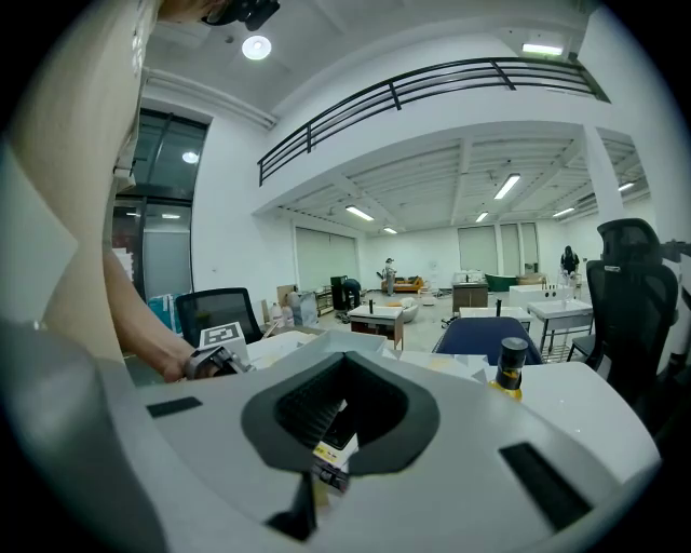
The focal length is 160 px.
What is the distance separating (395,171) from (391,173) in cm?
6.9

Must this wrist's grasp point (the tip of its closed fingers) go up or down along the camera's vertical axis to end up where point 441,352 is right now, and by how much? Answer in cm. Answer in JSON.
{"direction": "down", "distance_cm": 15.3}

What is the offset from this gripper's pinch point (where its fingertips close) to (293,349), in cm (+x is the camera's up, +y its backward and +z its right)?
(-16.5, -34.5, -15.3)

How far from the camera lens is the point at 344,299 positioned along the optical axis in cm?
361.9

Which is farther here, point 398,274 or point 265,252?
point 398,274

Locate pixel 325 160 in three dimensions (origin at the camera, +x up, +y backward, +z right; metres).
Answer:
(1.215, -1.493, -0.223)

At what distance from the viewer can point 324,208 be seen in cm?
310.6

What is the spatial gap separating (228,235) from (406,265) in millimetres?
4399

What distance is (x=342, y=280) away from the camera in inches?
142.27

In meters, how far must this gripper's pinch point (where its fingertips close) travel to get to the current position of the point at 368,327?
1.52

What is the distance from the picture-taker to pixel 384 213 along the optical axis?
324.0cm

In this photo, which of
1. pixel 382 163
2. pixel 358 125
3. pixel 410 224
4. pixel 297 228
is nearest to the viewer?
pixel 358 125

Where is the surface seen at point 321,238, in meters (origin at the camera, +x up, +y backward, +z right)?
(0.917, -3.828, -0.614)

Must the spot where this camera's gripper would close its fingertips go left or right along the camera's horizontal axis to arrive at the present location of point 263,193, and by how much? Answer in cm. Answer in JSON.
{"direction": "left", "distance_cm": 122.5}

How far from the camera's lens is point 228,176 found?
1.98 metres

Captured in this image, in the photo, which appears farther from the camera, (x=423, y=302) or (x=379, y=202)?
(x=423, y=302)

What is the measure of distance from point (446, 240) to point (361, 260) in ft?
8.57

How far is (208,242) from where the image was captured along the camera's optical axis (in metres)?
1.85

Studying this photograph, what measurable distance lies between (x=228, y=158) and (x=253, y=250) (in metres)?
1.59

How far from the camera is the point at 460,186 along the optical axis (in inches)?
74.29

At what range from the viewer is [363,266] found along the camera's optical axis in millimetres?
5260

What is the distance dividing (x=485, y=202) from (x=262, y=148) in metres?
4.44

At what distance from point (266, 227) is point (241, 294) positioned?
7.284 ft

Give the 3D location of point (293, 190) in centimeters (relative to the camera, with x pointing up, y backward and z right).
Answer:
(106.6, -183.9, -66.6)

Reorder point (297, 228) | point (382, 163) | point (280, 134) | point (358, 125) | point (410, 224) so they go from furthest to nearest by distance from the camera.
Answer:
point (410, 224) → point (297, 228) → point (280, 134) → point (382, 163) → point (358, 125)

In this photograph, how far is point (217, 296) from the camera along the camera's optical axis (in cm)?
67.9
